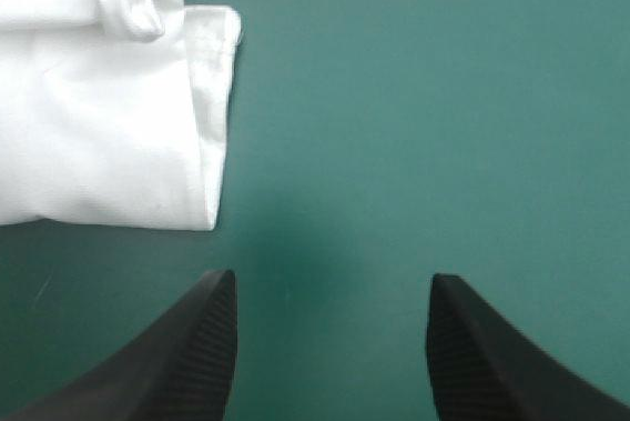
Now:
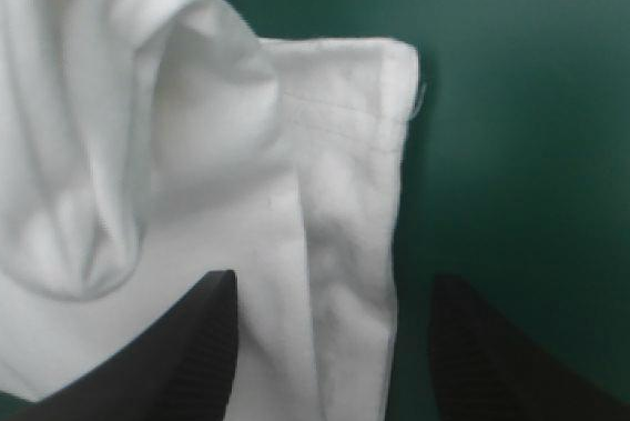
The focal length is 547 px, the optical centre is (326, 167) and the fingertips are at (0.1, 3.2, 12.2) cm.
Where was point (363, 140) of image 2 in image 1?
[214, 52]
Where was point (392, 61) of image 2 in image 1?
[229, 16]
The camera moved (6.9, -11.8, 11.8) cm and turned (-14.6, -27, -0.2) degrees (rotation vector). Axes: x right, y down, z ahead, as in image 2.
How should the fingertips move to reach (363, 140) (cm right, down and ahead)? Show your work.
Match in image 1: (214, 52)
Lens distortion: small
With the camera's turn undone = (214, 52) rotated by (14.6, 27, 0.2) degrees = (481, -111)
Shift in y = -111 - 140 = -251 px
Pixels from centre = -111 - 167 = -278 px
Depth = (focal length * move down - pixels from centre * move ahead) / shift = (547 * (-11.8) - (-278) * 11.8) / (-251) = (-6454.6 - (-3280.4)) / (-251) = -3174.2 / (-251) = 12.6 cm
Right of the camera = (x - centre x) * depth / focal length = (363 - 326) * 12.6 / 547 = 0.9 cm
Down from the camera = (y - centre y) * depth / focal length = (140 - 167) * 12.6 / 547 = -0.6 cm
From the fingertips = (right, down, depth) - fingertips = (0.9, -0.6, 12.6) - (0.1, 3.2, 12.2) = (0.8, -3.8, 0.4) cm
Would closing now pinch that exact spot? no
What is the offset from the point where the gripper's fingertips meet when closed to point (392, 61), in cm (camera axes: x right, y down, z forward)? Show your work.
Match in image 1: (229, 16)
Lens distortion: small
With the camera's turn undone = (229, 16) rotated by (14.6, 27, 0.2) degrees = (499, -159)
Shift in y = -159 - 61 = -220 px
Pixels from centre = -159 - 167 = -326 px
Depth = (focal length * move down - pixels from centre * move ahead) / shift = (547 * (-11.8) - (-326) * 11.8) / (-220) = (-6454.6 - (-3846.8)) / (-220) = -2607.8 / (-220) = 11.9 cm
Right of the camera = (x - centre x) * depth / focal length = (392 - 326) * 11.9 / 547 = 1.4 cm
Down from the camera = (y - centre y) * depth / focal length = (61 - 167) * 11.9 / 547 = -2.3 cm
From the fingertips = (right, down, depth) - fingertips = (1.4, -2.3, 11.9) - (0.1, 3.2, 12.2) = (1.3, -5.5, -0.3) cm
Would closing now pinch that exact spot? no
